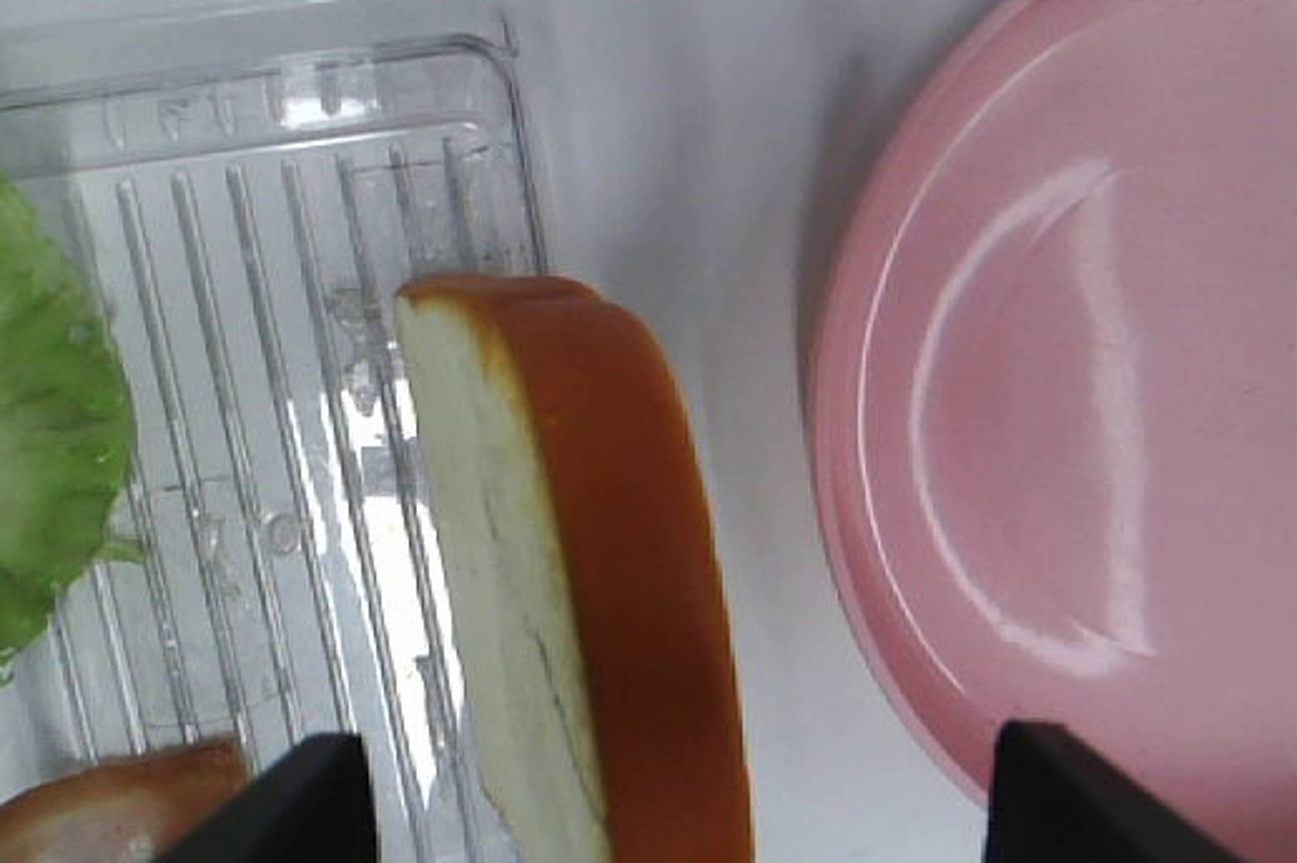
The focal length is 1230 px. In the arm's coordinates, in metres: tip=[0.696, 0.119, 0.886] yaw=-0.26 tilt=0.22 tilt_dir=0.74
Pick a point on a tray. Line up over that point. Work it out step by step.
Tray: pixel (249, 166)
Where the gripper would land: (654, 741)
Gap right in the picture: about -0.068 m
Gap up in the picture: about 0.071 m
Picture right, in the arm's axes = (cos(yaw), sin(yaw)) = (cos(-0.26), sin(-0.26)) = (0.966, -0.257)
Picture up, in the arm's axes = (-sin(yaw), cos(yaw)) = (0.257, 0.966)
Move = gap right * picture right + gap up * picture up = -0.068 * (0.966, -0.257) + 0.071 * (0.257, 0.966) = (-0.047, 0.086) m
Target = tip + move = (0.696, 0.119) + (-0.047, 0.086) = (0.649, 0.205) m
Length of the move = sqrt((-0.047)^2 + 0.086^2) = 0.098 m
Lined up already (within 0.02 m)? 0.098 >= 0.02, so no
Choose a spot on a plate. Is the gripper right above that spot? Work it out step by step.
Plate: pixel (1147, 375)
Where the gripper would land: (654, 741)
Gap right in the picture: about 0.126 m
Gap up in the picture: about 0.031 m
Picture right, in the arm's axes = (cos(yaw), sin(yaw)) = (cos(-0.26), sin(-0.26)) = (0.966, -0.257)
Picture up, in the arm's axes = (-sin(yaw), cos(yaw)) = (0.257, 0.966)
Move = gap right * picture right + gap up * picture up = 0.126 * (0.966, -0.257) + 0.031 * (0.257, 0.966) = (0.130, -0.002) m
Target = tip + move = (0.696, 0.119) + (0.130, -0.002) = (0.826, 0.117) m
Length of the move = sqrt(0.130^2 + (-0.002)^2) = 0.130 m
Lined up (within 0.02 m)? 0.130 >= 0.02, so no
